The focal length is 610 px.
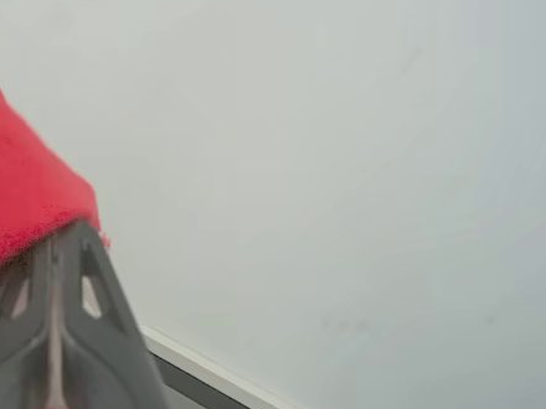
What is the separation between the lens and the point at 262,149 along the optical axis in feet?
1.999

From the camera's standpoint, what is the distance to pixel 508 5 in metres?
0.506

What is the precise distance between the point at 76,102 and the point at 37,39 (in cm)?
8.6

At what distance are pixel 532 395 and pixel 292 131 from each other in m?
0.304

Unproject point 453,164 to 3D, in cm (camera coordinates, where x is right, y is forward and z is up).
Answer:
(13.8, 55.5, 3.2)

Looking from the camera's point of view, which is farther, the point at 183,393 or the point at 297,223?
the point at 183,393

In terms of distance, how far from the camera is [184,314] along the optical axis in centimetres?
71.3

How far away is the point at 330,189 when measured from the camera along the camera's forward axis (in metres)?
0.600

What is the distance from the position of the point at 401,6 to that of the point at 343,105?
0.089m

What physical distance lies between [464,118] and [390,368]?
0.247m

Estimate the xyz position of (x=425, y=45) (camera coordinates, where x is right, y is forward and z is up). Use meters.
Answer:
(0.112, 0.533, 0.123)

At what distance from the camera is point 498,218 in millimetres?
558

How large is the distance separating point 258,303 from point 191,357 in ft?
0.400

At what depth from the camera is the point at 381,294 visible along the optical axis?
615mm

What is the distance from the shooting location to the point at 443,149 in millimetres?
554

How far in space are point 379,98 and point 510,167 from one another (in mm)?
111

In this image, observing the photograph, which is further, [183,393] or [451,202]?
[183,393]

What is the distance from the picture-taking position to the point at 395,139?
0.564 meters

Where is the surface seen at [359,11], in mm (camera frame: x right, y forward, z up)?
(66, 540, 156)

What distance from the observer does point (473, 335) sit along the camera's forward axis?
597mm
